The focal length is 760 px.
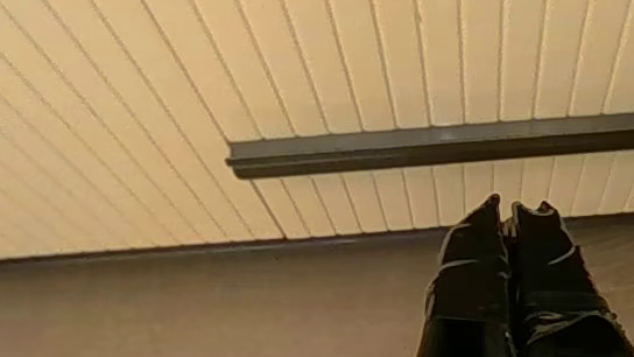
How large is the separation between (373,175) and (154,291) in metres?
0.310

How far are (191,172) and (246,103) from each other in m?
0.099

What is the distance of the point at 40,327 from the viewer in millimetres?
764

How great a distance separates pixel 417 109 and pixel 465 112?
0.100 feet

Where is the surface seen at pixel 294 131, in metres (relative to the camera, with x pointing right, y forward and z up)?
(-0.013, 0.501, 0.029)

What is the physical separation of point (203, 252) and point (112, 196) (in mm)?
189

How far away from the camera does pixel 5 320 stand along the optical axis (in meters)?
0.774

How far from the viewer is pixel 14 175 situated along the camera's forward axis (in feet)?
1.820

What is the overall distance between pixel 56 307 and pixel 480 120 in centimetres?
48.3

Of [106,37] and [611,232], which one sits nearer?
[106,37]

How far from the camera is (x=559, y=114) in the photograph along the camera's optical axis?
0.478 metres

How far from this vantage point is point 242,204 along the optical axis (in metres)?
0.587

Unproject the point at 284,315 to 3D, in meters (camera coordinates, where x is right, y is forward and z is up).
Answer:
(-0.029, 0.715, -0.129)

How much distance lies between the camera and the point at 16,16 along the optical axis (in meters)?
0.408

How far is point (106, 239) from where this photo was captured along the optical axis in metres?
0.645

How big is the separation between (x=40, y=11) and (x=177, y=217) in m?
0.237

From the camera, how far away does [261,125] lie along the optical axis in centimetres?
49.1

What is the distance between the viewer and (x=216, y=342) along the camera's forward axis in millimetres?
718

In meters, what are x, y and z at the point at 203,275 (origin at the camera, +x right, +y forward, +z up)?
(-0.108, 0.752, -0.095)
